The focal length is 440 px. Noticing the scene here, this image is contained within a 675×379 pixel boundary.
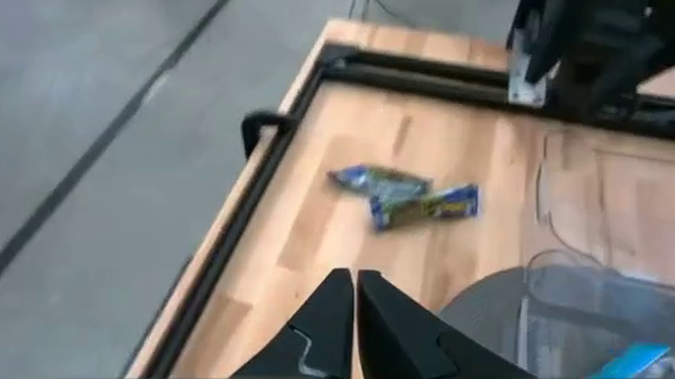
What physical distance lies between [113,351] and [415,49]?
1.184 metres

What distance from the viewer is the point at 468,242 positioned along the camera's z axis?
0.516 m

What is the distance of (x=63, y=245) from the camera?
149.3cm

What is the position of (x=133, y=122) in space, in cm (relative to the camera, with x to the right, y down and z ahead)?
(-89.5, -29.4, 188.8)

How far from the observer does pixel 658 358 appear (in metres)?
0.403

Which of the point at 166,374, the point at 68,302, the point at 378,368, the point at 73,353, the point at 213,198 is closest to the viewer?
the point at 378,368

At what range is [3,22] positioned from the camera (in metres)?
2.431

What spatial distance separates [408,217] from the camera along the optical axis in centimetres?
52.7

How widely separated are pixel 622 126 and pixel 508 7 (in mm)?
2014

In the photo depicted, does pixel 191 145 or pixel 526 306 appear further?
pixel 191 145

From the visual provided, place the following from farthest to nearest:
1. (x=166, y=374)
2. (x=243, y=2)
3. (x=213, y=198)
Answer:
(x=243, y=2)
(x=213, y=198)
(x=166, y=374)

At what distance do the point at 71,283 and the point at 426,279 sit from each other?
4.466ft

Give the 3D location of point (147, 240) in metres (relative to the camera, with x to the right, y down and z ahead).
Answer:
(-0.671, 0.179, 1.501)

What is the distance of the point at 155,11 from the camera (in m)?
2.449

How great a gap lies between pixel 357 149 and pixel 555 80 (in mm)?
292

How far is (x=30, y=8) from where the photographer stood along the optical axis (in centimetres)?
251.8

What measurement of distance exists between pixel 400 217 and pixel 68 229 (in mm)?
1470

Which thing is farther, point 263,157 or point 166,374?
point 263,157

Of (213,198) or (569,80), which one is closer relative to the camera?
(569,80)

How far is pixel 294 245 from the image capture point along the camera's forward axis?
20.19 inches

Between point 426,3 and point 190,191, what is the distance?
64.47 inches

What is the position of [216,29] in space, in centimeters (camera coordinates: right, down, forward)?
(-64.4, -84.7, 232.3)

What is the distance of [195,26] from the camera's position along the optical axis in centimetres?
234.8
